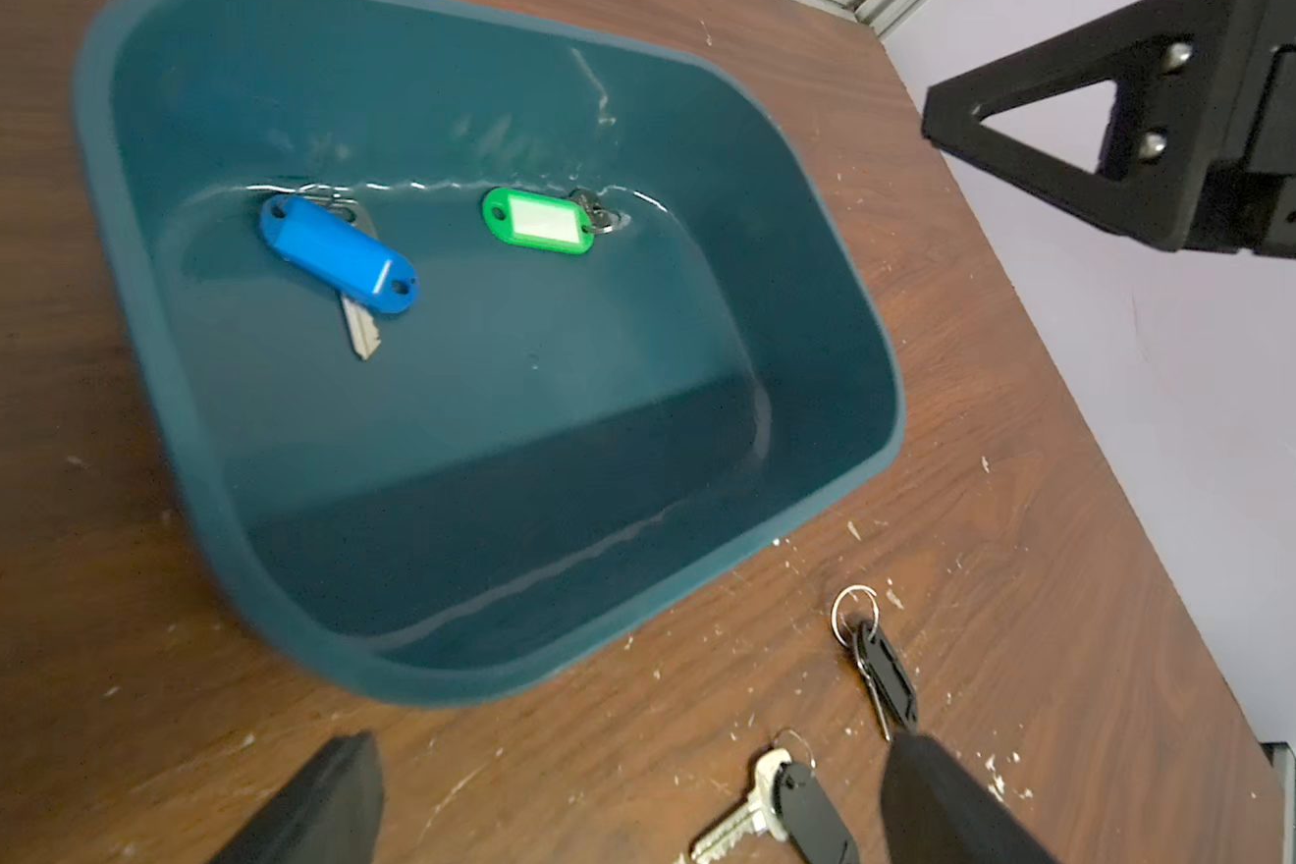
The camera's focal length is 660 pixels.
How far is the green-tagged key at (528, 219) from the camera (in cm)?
27.5
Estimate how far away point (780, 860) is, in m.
0.23
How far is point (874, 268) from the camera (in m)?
0.46
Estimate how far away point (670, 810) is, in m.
0.21
